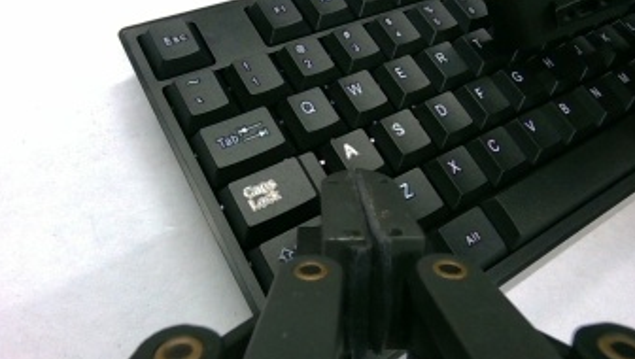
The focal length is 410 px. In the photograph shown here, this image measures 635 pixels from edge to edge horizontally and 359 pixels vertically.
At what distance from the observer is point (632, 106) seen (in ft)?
0.528

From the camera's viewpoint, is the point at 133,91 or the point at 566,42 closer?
the point at 133,91

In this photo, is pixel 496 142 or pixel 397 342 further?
pixel 496 142

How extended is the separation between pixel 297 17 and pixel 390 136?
0.055 meters

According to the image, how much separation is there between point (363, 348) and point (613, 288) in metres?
0.116

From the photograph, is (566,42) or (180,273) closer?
(180,273)

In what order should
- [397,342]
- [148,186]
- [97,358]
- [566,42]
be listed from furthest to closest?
1. [566,42]
2. [148,186]
3. [97,358]
4. [397,342]

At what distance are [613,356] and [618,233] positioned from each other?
0.130 meters

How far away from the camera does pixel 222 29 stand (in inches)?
5.55

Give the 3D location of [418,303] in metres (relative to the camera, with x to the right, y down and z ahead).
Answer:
(0.016, 0.020, 0.065)

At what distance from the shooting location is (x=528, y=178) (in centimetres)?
13.5

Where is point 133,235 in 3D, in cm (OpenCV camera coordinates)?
(-5.5, 1.7, 12.3)

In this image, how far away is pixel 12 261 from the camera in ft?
0.375

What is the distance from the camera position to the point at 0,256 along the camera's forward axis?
11.4 centimetres

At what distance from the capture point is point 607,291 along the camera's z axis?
14.2cm

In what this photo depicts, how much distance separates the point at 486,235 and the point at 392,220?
5.9cm

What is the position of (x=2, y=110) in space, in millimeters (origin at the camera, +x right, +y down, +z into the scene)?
(-103, -23, 134)

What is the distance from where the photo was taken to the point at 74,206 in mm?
124

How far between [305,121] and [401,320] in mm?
70

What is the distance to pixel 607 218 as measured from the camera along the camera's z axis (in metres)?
0.157

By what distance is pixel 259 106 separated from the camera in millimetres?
130

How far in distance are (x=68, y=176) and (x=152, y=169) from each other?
0.080 ft

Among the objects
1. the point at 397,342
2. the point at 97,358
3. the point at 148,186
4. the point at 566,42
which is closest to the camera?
the point at 397,342
